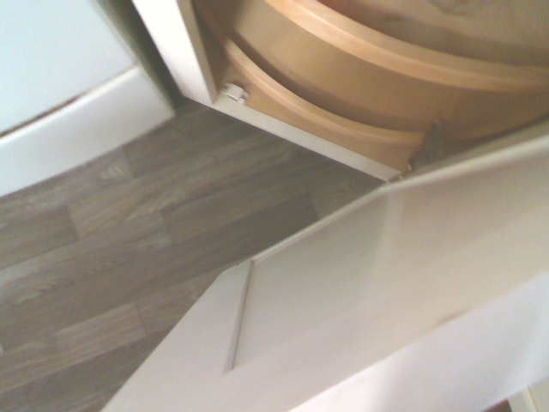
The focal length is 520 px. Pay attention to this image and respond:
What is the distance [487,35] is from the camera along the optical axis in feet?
1.60

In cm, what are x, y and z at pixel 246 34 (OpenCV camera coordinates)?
(-4.4, -25.1, 78.7)

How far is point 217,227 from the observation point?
3.077 feet

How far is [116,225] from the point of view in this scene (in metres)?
0.93

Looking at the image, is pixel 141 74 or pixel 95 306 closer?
pixel 141 74

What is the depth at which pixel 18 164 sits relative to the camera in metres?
0.71

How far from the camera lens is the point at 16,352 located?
36.38 inches

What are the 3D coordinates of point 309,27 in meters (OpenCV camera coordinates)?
(0.030, -0.156, 0.468)

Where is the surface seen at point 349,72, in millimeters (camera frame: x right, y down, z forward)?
(111, -194, 786)

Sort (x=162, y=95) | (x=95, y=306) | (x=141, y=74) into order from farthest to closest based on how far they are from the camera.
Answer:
(x=95, y=306) → (x=162, y=95) → (x=141, y=74)

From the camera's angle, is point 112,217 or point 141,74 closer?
point 141,74

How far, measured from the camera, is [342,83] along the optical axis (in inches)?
30.98

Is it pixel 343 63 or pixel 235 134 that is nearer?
pixel 343 63

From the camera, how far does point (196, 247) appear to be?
3.071ft

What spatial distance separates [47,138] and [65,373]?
0.47 meters

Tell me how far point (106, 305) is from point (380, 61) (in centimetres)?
67.8

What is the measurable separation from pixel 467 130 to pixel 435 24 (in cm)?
32.8

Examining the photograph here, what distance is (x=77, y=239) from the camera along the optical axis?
0.93 metres

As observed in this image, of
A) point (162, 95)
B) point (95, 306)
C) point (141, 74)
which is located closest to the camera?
point (141, 74)

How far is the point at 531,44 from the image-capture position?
1.599ft

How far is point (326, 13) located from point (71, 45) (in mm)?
258

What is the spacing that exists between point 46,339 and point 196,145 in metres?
0.43

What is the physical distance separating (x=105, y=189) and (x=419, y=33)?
2.102ft
